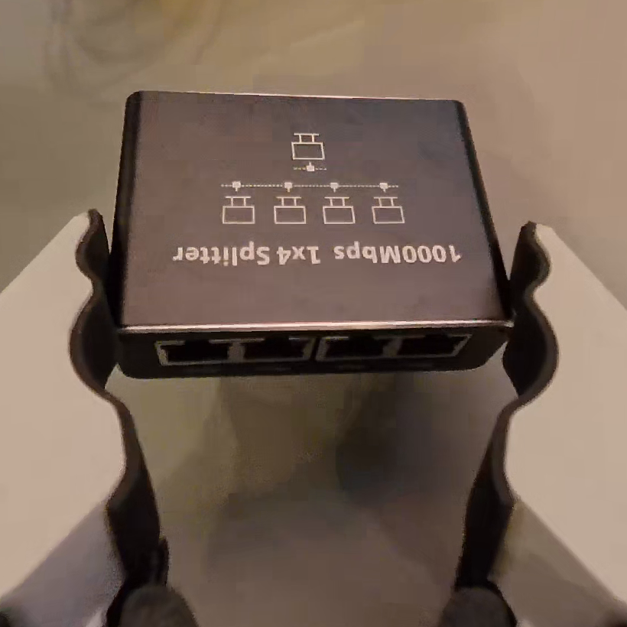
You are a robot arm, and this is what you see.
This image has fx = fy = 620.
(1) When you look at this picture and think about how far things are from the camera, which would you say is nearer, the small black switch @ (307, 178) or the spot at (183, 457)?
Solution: small black switch @ (307, 178)
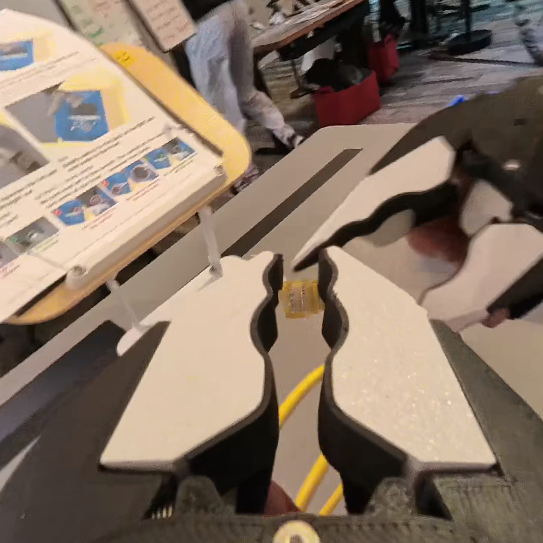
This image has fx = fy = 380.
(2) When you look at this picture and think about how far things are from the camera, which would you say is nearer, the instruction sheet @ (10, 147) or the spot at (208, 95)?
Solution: instruction sheet @ (10, 147)
